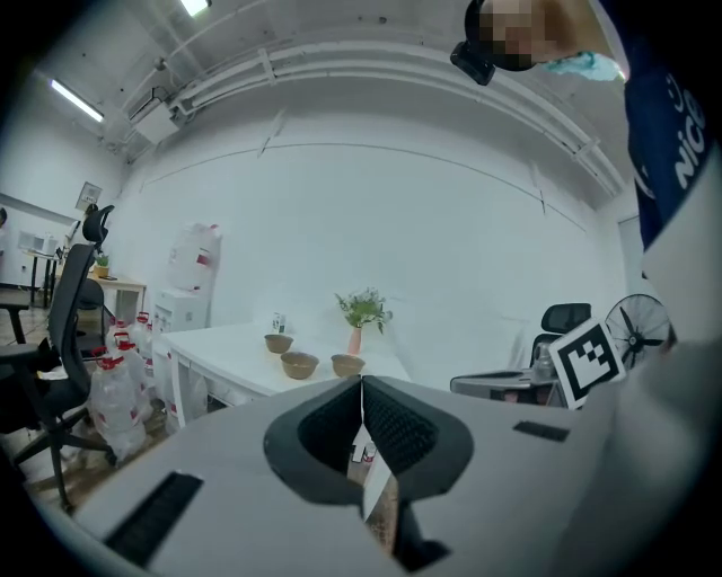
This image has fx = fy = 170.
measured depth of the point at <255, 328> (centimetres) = 85
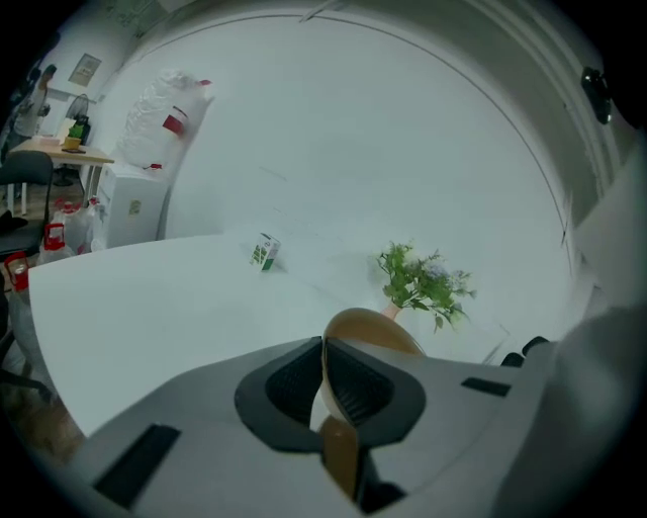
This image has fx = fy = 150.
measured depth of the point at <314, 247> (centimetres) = 55
